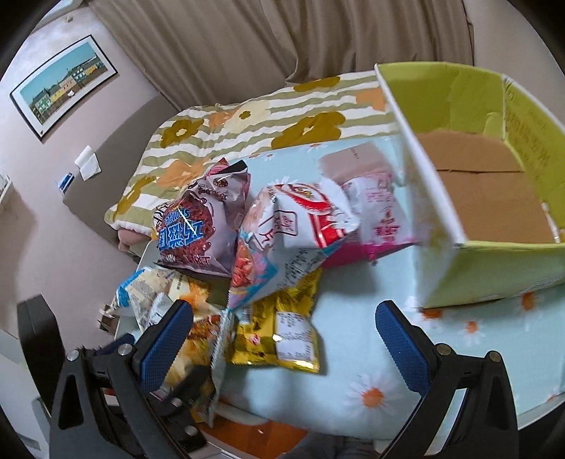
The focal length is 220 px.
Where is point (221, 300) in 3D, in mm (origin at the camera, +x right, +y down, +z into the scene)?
(-68, 65, 227)

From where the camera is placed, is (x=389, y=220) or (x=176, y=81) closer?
(x=389, y=220)

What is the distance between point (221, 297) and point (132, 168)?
4.340 ft

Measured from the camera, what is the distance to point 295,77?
1090 millimetres

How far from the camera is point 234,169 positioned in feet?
0.722

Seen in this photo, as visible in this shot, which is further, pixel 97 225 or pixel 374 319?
pixel 97 225

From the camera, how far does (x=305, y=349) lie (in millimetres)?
168

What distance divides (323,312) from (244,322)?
0.255ft

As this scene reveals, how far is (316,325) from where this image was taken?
0.659 feet

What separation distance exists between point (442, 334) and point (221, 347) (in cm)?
20.7

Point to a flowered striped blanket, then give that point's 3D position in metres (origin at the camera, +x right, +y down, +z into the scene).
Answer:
(247, 124), at (-0.176, -0.583, 0.955)

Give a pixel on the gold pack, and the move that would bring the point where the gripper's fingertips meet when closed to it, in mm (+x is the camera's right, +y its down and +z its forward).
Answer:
[279,328], offset (-4, 38, 46)

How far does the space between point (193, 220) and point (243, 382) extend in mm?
175

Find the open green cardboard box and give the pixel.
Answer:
[494,268]

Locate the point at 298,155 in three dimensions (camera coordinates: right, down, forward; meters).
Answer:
(0.027, -0.152, 0.362)

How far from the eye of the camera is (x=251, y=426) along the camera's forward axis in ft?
0.488

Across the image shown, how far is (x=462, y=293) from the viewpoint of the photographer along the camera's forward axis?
0.358ft

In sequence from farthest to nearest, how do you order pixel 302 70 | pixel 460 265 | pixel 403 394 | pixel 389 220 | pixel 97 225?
pixel 302 70 → pixel 97 225 → pixel 389 220 → pixel 403 394 → pixel 460 265

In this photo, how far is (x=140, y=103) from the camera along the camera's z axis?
1.089 meters

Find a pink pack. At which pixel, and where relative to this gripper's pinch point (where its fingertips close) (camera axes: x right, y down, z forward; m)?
(378,219), offset (0.093, -0.058, 0.070)

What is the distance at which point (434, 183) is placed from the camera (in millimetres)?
87
